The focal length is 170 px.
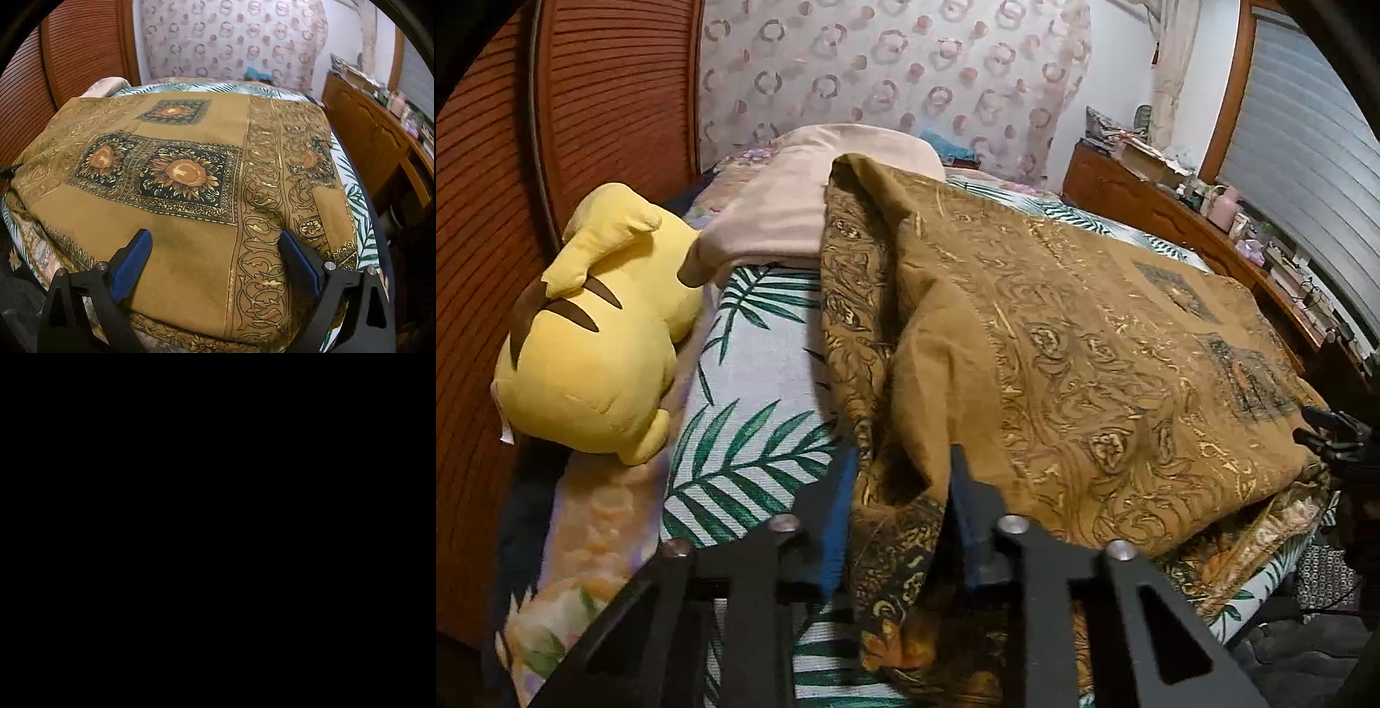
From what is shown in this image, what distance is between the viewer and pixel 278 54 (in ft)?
4.882

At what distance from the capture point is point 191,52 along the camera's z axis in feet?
5.420

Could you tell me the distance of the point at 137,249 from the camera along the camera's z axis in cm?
8.4

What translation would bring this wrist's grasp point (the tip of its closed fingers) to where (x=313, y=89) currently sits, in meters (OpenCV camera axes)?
(1.217, -1.200, 1.538)

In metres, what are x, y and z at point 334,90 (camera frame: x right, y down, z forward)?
(1.294, -1.006, 1.346)

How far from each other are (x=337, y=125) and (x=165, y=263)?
1.865 meters

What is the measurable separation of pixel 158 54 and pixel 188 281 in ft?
8.123

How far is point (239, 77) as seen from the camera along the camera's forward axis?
5.905 feet

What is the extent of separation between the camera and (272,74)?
1685 millimetres

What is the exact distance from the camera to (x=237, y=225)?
4.38 inches

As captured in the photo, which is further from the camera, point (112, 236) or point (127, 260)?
point (112, 236)

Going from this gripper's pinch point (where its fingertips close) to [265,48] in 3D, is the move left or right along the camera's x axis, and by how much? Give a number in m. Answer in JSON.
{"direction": "right", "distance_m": 0.564}

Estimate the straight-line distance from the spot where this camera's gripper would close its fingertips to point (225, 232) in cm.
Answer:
2.3

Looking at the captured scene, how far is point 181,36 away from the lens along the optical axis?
1.500m

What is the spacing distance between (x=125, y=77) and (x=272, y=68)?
5.224 ft

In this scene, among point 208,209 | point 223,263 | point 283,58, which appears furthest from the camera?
point 283,58

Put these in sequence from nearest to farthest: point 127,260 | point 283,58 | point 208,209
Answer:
point 127,260, point 208,209, point 283,58

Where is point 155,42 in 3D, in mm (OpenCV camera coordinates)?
(-792, -1820, 1558)

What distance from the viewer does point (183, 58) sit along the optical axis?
171.9 centimetres

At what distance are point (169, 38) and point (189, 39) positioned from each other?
27.4cm

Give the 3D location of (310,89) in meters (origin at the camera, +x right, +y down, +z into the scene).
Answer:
(1.174, -1.164, 1.680)

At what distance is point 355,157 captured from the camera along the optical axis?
3.446ft

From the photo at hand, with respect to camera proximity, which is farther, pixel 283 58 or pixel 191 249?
pixel 283 58

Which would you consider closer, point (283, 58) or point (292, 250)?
point (292, 250)

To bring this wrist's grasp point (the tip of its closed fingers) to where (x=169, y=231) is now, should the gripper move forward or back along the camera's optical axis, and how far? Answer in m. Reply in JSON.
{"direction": "back", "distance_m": 0.022}

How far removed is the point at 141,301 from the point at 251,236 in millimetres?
80

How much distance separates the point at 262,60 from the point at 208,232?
2149mm
